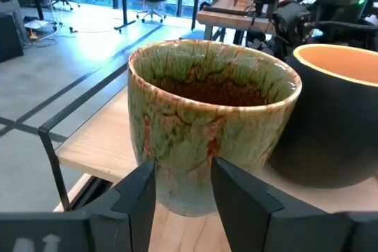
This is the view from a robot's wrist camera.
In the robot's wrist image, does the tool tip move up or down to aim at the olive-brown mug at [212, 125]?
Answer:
Shift up.
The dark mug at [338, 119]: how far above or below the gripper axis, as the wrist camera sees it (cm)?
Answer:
Around 1.0 cm up, I think.
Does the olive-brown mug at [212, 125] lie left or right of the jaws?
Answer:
Right, that's it.
